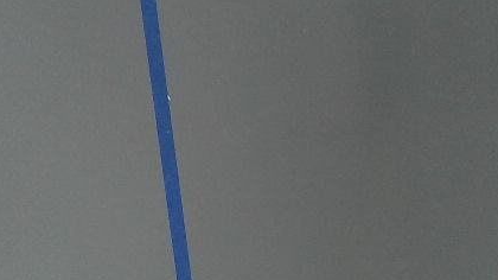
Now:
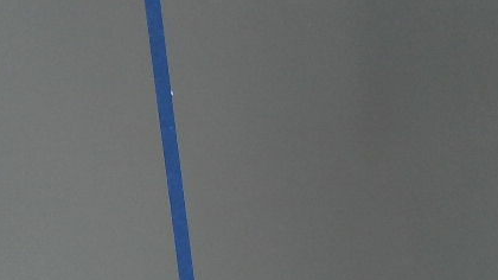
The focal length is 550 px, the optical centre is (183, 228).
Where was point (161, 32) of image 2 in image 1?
[158, 37]
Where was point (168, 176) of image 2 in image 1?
[166, 179]
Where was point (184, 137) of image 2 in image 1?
[181, 140]
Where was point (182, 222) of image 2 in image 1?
[179, 225]
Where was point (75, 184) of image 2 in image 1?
[73, 188]
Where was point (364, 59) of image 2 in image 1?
[360, 63]
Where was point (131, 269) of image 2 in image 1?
[129, 273]
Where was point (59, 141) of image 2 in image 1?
[57, 146]
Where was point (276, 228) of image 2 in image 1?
[274, 231]
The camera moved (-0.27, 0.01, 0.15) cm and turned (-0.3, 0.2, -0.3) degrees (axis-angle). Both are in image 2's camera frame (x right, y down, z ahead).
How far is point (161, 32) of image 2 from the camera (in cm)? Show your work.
In image 1: (158, 37)
Lens distortion: small
Without the rotation = (158, 37) rotated by (0.3, -0.2, 0.3) degrees = (157, 34)
Shift in x = 157 − 161 = -4 px, too small to triangulate
Depth by eye ≈ 35.3 cm
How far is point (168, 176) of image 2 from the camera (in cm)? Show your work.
In image 1: (166, 179)
Lens distortion: small
Without the rotation = (166, 179) rotated by (0.3, -0.2, 0.3) degrees = (164, 176)
Shift in x = 164 − 168 = -4 px, too small to triangulate
Depth by eye ≈ 36.3 cm
